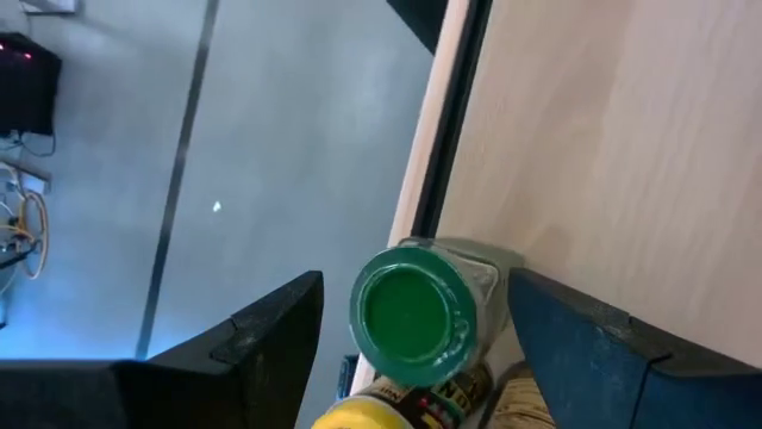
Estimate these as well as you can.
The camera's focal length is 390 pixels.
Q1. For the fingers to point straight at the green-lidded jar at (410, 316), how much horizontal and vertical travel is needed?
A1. 0.1 in to the left and 0.6 in down

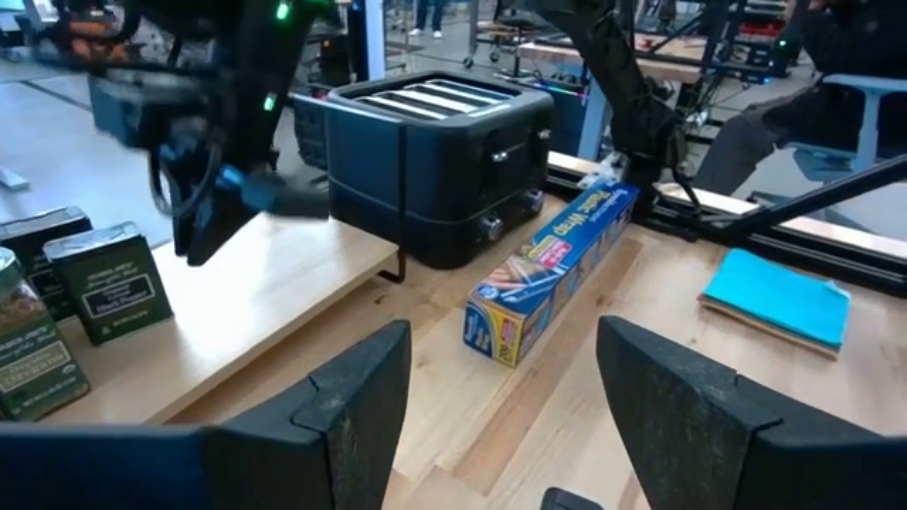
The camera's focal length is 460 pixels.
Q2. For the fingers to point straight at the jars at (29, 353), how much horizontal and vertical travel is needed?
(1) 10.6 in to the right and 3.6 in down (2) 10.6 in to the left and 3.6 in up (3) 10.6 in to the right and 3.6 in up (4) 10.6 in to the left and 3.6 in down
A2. 4

